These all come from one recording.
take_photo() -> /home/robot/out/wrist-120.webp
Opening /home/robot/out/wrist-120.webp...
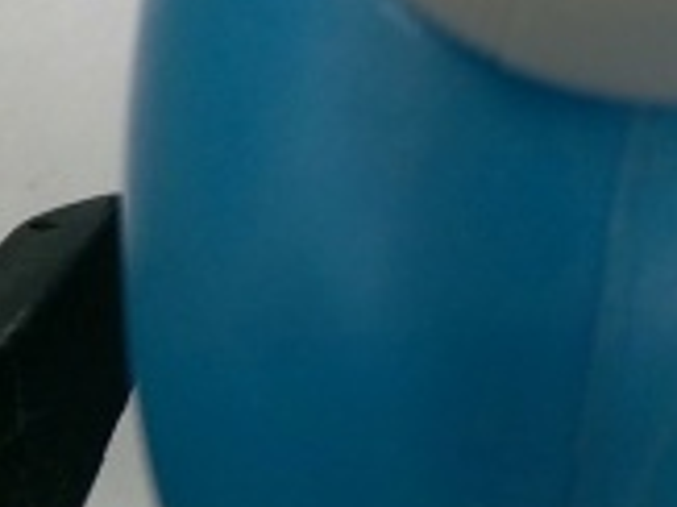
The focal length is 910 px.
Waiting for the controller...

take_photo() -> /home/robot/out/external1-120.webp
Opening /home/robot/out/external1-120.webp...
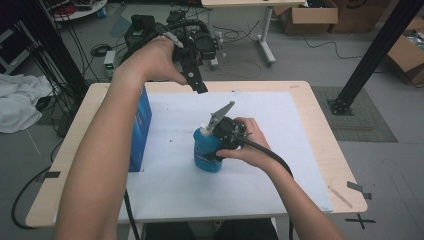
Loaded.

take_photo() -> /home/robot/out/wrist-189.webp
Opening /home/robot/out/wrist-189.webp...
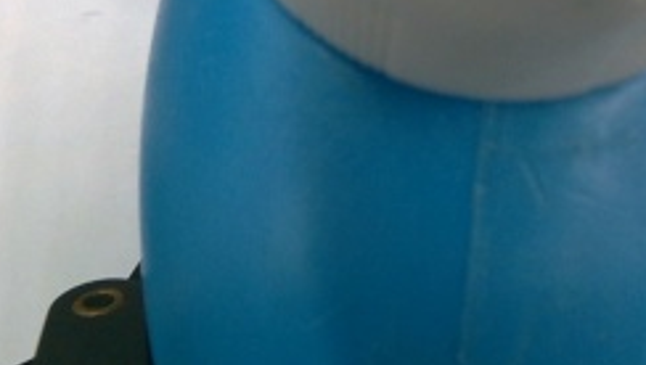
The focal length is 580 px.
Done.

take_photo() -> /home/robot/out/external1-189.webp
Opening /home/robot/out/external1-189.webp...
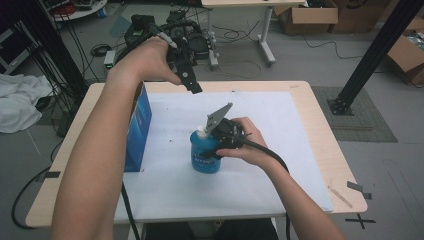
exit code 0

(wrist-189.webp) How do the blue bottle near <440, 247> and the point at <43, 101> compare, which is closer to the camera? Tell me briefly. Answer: That's the blue bottle near <440, 247>.
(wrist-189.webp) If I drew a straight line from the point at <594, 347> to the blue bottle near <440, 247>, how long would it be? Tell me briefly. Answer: Approximately 1.8 cm.
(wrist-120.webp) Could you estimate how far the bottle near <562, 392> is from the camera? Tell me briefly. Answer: Close to 6.8 cm.
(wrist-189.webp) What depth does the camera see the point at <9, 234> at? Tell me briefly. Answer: Roughly 21.3 cm.
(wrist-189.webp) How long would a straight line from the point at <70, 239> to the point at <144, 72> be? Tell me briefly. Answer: ~7.3 cm
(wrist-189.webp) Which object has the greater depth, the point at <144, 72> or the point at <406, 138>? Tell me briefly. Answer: That would be the point at <144, 72>.
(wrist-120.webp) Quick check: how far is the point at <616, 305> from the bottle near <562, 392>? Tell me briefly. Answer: Around 0.8 cm.
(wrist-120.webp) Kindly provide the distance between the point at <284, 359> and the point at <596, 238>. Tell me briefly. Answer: Estimated: 2.6 cm.
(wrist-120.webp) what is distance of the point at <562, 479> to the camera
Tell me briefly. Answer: Roughly 6.9 cm from the viewpoint.
